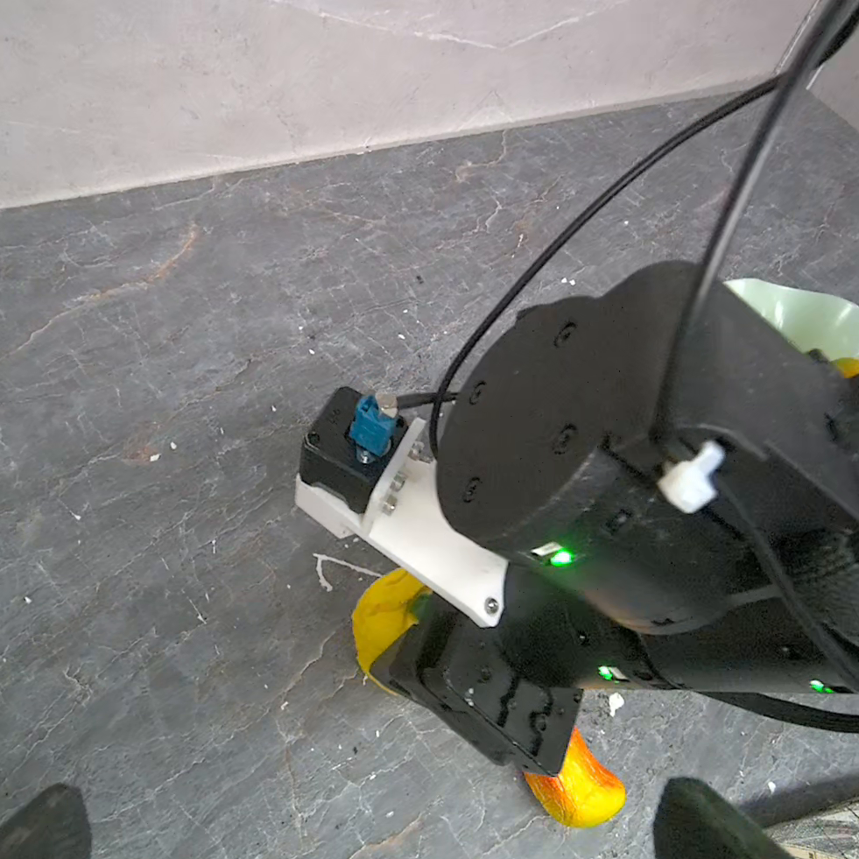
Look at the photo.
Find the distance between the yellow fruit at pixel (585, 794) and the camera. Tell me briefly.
The estimated depth of the yellow fruit at pixel (585, 794) from the camera is 28.9 cm.
